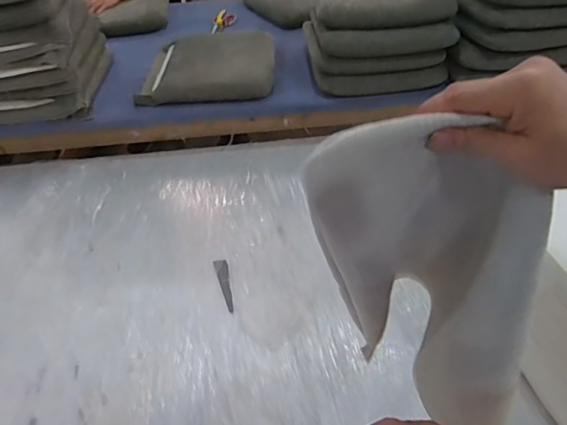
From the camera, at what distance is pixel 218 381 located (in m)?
0.94

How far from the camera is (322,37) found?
1.34 metres

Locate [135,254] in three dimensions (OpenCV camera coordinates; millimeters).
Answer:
(-387, 104, 1197)

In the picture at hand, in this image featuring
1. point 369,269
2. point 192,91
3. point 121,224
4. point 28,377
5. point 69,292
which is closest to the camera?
point 369,269

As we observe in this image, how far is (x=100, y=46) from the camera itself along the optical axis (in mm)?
1573

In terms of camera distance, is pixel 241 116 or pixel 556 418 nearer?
pixel 556 418

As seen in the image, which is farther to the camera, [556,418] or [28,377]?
[28,377]

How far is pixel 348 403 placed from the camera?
89.6 centimetres

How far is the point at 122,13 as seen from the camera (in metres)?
1.78

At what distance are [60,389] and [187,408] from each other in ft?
0.90

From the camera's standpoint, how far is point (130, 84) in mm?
1545

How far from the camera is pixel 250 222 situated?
1.24 m

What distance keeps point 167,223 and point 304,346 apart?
0.54m

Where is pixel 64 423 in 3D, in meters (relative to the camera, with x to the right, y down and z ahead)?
(-0.421, 0.405, 0.920)

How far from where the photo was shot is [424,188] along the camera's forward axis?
399mm

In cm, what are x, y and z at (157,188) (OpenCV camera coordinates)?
(-38.7, -7.8, 139.0)

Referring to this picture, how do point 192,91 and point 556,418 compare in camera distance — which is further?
point 192,91

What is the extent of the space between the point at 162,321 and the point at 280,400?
1.081 ft

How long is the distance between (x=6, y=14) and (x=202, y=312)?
964 millimetres

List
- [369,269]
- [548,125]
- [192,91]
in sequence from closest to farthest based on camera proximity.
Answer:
1. [548,125]
2. [369,269]
3. [192,91]

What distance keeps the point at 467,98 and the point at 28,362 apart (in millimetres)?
1050

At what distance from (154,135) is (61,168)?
0.985 feet

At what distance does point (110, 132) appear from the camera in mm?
1511
